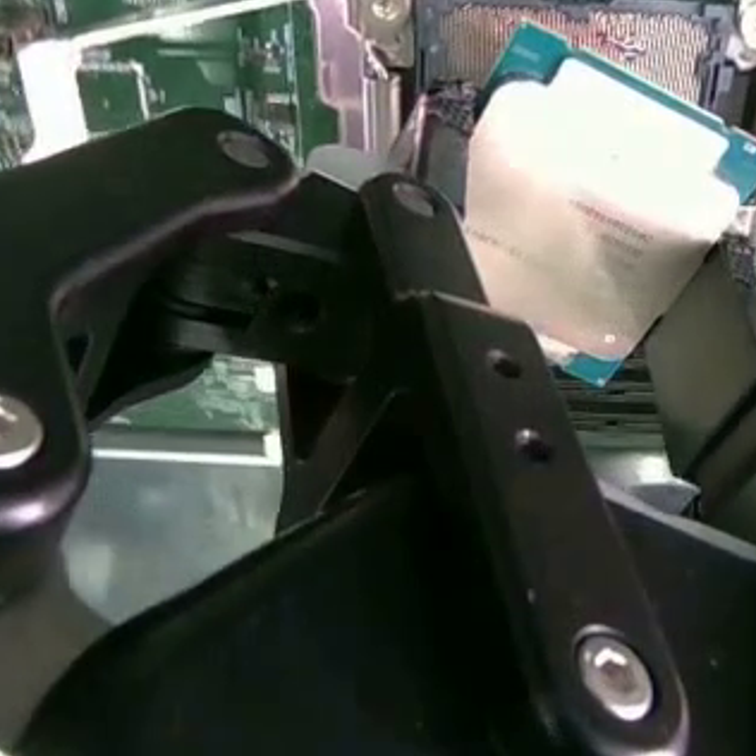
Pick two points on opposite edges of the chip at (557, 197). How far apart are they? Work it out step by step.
True span: about 4.3 cm
Edge pixels: (467, 148), (694, 272)
Span in pixels = sqrt((694 - 467)^2 + (272 - 148)^2) = 259 px
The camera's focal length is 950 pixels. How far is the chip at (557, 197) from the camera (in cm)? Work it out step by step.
Depth = focal length * true span / span in pixels = 950 * 4.3 / 259 = 15.8 cm
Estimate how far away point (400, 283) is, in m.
0.097
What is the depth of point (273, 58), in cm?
18.5
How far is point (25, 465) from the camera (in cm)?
6.1
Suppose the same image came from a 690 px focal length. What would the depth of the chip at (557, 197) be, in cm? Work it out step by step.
Depth = focal length * true span / span in pixels = 690 * 4.3 / 259 = 11.5 cm
